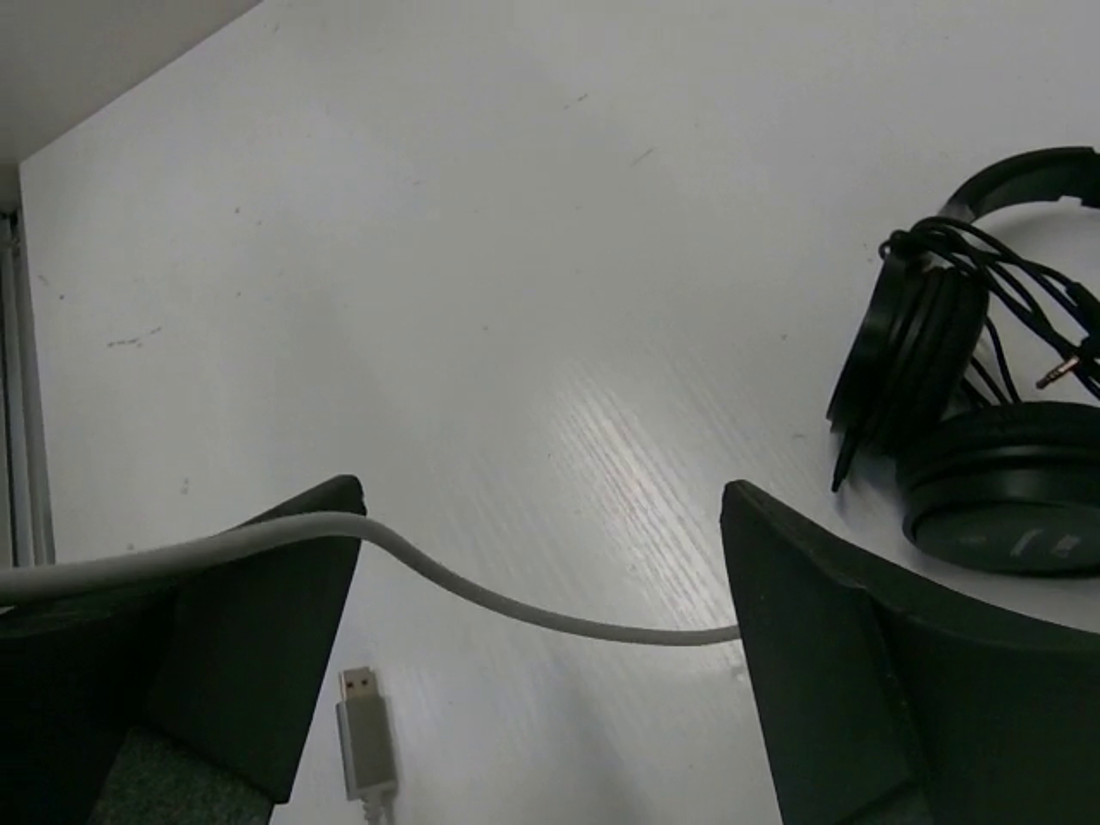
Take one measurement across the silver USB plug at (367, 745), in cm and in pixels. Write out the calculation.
Real size ≈ 2.0 cm
Endpoints: (340, 749), (393, 742)
Size in the image = √((393 - 340)² + (749 - 742)²) = 53 px
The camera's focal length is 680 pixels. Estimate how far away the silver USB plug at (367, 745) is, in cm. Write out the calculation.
Depth = focal length × real size / size in the image = 680 × 2.0 / 53 = 25.7 cm
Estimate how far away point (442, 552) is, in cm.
29.3
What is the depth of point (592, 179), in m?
0.359
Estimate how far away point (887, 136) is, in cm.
31.8
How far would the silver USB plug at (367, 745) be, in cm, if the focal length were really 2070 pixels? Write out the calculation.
Depth = focal length × real size / size in the image = 2070 × 2.0 / 53 = 78.1 cm
